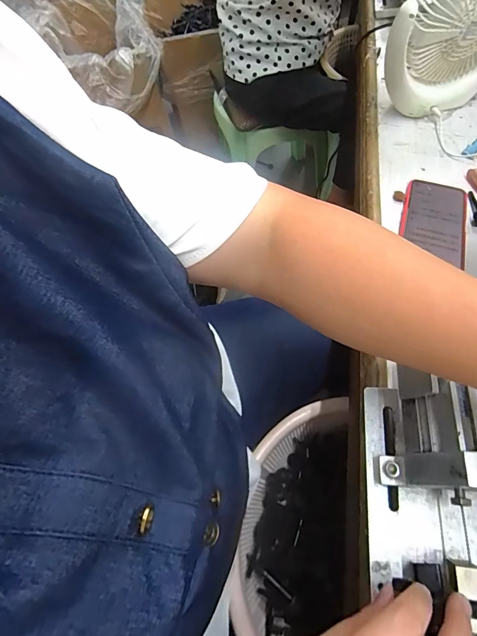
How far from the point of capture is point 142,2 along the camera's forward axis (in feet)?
4.170

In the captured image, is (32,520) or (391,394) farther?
(391,394)

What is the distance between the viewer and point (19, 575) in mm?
184

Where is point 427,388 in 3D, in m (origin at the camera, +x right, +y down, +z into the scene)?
(0.146, 0.049, 0.271)

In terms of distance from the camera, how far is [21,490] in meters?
0.195

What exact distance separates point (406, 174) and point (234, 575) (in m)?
0.538

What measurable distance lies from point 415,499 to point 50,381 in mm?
273

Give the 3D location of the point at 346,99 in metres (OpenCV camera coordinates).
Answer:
(0.253, -0.506, 0.732)

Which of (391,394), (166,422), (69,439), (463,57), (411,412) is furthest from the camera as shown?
(463,57)

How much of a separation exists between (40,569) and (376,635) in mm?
166

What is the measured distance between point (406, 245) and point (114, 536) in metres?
0.225

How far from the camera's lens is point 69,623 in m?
0.196

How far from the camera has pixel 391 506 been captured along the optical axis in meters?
0.305

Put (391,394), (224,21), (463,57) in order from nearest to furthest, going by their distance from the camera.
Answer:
(391,394) → (463,57) → (224,21)

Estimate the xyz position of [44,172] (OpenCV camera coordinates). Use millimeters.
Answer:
(-89, -73, 182)

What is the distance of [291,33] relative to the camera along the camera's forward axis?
723 mm

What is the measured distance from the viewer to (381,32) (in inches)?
23.00

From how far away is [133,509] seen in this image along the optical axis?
22.1 cm

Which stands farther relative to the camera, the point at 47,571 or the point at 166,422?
the point at 166,422

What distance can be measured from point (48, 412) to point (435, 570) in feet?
0.871

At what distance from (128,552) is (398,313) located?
0.186m

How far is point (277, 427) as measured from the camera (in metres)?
0.530

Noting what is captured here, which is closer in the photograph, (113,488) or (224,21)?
(113,488)
